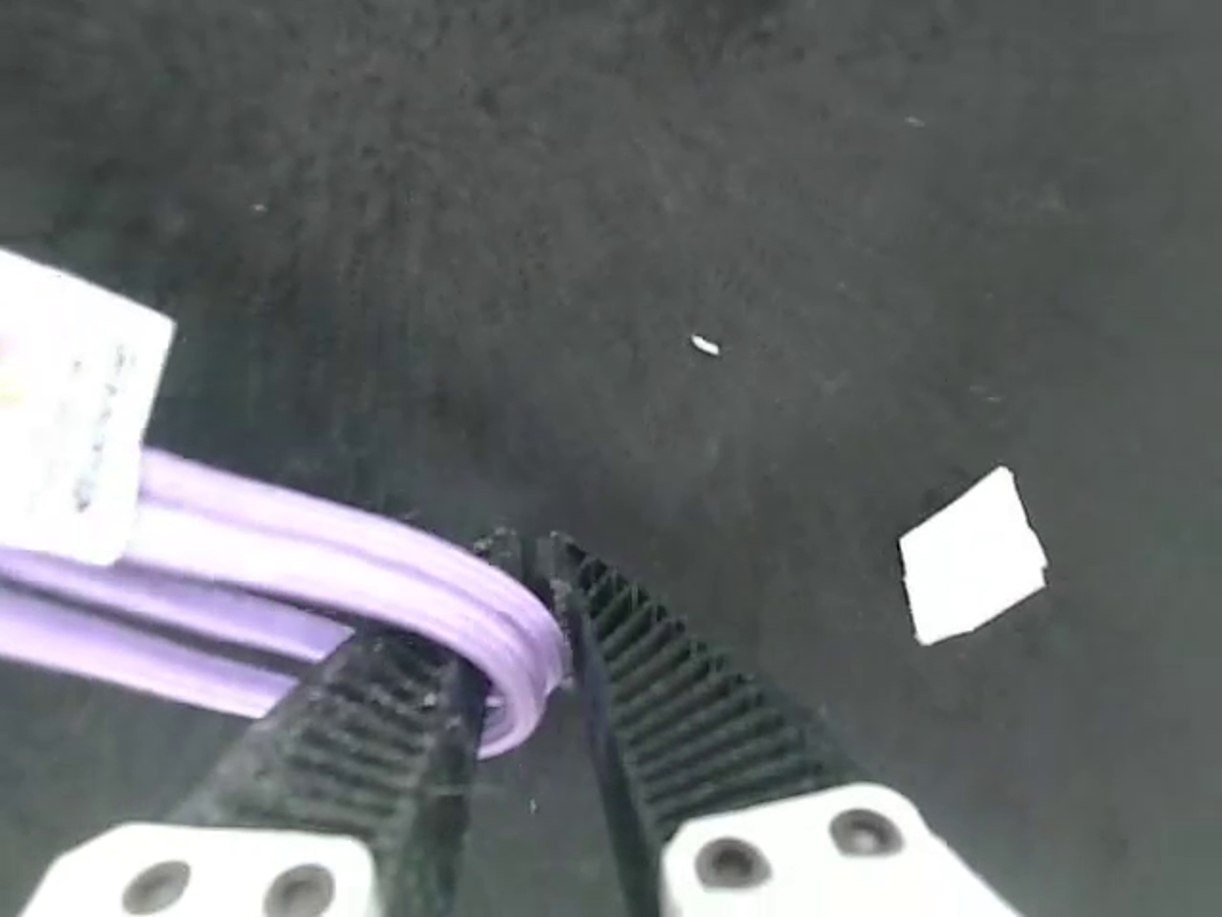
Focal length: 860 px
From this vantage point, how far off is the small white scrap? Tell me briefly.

Roughly 0.145 metres.

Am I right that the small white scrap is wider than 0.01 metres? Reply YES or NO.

YES

